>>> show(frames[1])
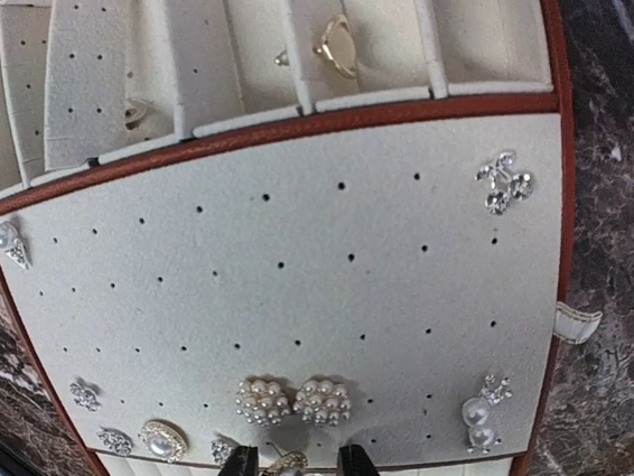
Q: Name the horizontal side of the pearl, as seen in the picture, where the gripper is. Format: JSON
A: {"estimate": "left"}
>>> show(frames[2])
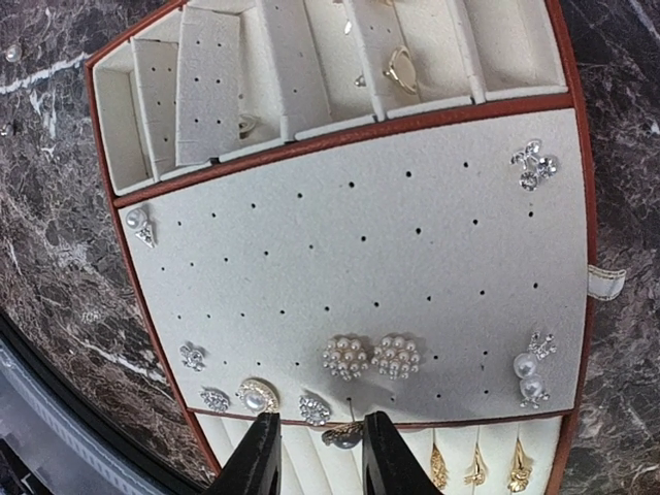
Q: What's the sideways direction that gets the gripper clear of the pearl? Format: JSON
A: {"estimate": "left"}
